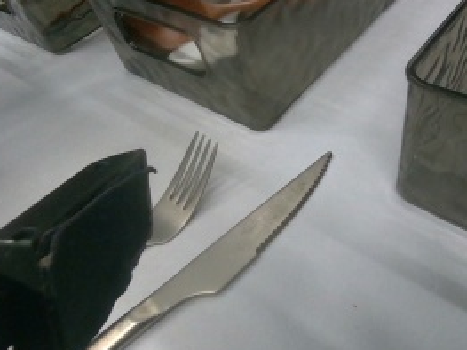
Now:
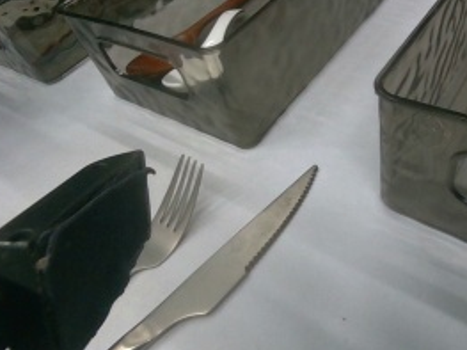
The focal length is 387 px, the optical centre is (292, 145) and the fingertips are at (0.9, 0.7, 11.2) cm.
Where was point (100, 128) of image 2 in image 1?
[109, 103]
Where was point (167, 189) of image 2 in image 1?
[178, 167]
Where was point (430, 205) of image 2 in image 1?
[447, 197]
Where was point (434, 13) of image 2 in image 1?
[466, 3]
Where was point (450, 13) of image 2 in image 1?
out of view
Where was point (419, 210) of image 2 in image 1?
[435, 202]
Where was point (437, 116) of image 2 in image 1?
out of view
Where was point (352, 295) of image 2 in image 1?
[364, 283]
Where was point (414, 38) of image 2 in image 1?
[447, 26]
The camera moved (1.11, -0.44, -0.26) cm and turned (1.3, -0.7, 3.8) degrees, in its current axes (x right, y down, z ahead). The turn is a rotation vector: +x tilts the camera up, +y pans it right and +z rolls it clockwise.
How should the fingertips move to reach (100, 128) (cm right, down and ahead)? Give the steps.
In image 1: (109, 103)
Lens distortion: small
With the camera's turn undone = (109, 103) rotated by (-1.3, 0.7, -3.8) degrees = (113, 124)
Disparity in x = 113 - 100 = 13 px
Pixels from centre = 113 - 292 = -179 px
Depth = (focal length * move right - pixels from centre * move ahead) / disparity = (387 * 1.11 - (-179) * (-0.26)) / 13 = (429.57 - 46.54) / 13 = 383.03 / 13 = 29.5 cm
Right of the camera = (x - centre x) * depth / focal length = (100 - 292) * 29.5 / 387 = -14.6 cm
Down from the camera = (y - centre y) * depth / focal length = (128 - 145) * 29.5 / 387 = -1.3 cm
From the fingertips = (right, down, depth) - fingertips = (-14.6, -1.3, 29.5) - (0.9, 0.7, 11.2) = (-15.5, -2.0, 18.3) cm
Between the fingers? no
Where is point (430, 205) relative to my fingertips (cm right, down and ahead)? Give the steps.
In image 1: (447, 197)
Lens distortion: small
With the camera's turn undone = (447, 197) rotated by (-1.3, 0.7, -3.8) degrees = (456, 196)
Disparity in x = 456 - 430 = 26 px
Pixels from centre = 456 - 292 = 164 px
Depth = (focal length * move right - pixels from centre * move ahead) / disparity = (387 * 1.11 - 164 * (-0.26)) / 26 = (429.57 - (-42.64)) / 26 = 472.21 / 26 = 18.2 cm
Right of the camera = (x - centre x) * depth / focal length = (430 - 292) * 18.2 / 387 = 6.5 cm
Down from the camera = (y - centre y) * depth / focal length = (205 - 145) * 18.2 / 387 = 2.8 cm
From the fingertips = (right, down, depth) - fingertips = (6.5, 2.8, 18.2) - (0.9, 0.7, 11.2) = (5.6, 2.1, 7.0) cm
Between the fingers? no
